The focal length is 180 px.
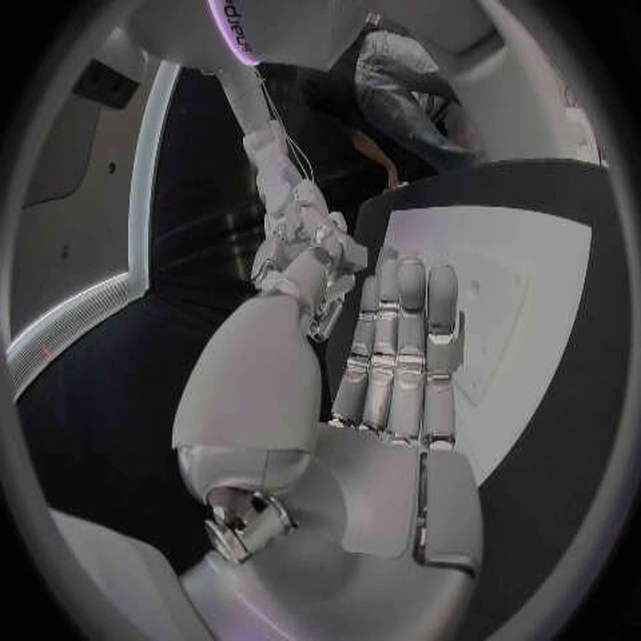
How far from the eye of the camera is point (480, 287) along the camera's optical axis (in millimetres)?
152

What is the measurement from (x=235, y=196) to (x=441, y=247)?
62.95 inches

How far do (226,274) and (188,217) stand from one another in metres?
0.594

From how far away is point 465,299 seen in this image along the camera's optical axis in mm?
171

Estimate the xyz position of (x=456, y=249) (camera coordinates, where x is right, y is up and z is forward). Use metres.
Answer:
(0.176, 0.075, 0.193)

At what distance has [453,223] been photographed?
20.2cm

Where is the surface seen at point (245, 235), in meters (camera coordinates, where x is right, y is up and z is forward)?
(-0.689, 0.604, 1.459)

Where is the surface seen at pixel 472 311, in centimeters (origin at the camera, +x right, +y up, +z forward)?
(16.6, 0.8, 16.0)

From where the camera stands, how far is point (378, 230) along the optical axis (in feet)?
1.577

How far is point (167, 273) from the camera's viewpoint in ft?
4.992

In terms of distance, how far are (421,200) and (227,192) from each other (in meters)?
1.561

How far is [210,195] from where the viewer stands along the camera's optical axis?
4.135 ft

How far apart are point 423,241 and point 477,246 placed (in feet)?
0.367

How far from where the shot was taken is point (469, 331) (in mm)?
160

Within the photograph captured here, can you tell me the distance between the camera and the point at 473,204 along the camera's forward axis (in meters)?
0.167

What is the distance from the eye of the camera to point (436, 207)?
24.3cm

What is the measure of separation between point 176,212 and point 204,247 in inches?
16.72

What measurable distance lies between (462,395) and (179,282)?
2269mm
